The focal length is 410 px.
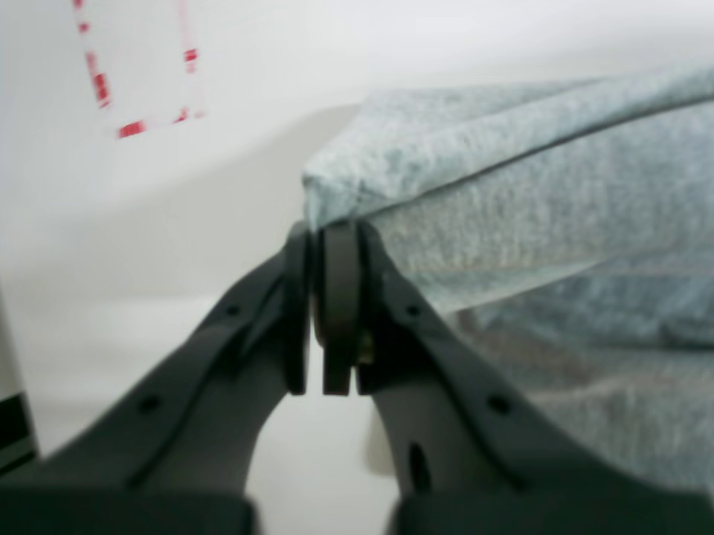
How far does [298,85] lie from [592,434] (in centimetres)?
25.6

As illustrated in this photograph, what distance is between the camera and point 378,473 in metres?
0.261

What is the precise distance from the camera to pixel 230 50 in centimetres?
25.7

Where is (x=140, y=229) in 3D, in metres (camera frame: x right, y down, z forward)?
(-0.159, -0.028, 0.286)

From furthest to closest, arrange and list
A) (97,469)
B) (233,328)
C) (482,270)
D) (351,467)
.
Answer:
(351,467), (482,270), (233,328), (97,469)

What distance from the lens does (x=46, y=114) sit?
296 mm

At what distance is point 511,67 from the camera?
0.223 metres

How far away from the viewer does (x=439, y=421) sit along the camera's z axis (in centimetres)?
6.9

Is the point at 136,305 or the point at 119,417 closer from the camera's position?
the point at 119,417

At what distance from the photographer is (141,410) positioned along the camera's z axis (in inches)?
2.32

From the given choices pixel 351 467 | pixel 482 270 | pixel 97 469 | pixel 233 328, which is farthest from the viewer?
pixel 351 467

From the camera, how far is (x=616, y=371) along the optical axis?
21.0 centimetres

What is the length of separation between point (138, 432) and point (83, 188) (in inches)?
12.25

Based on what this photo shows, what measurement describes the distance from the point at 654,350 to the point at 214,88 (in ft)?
0.961

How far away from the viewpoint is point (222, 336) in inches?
2.93

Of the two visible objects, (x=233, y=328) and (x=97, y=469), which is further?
(x=233, y=328)

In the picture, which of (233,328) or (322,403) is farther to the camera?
(322,403)

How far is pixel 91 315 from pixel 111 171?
0.114m

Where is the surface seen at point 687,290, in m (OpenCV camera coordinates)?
(0.152, 0.011, 0.195)

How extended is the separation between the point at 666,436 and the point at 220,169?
294mm

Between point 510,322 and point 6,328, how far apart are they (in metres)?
0.404

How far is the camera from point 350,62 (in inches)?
9.51

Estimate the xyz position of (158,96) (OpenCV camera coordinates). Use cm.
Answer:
(-13.8, -11.9, 27.2)
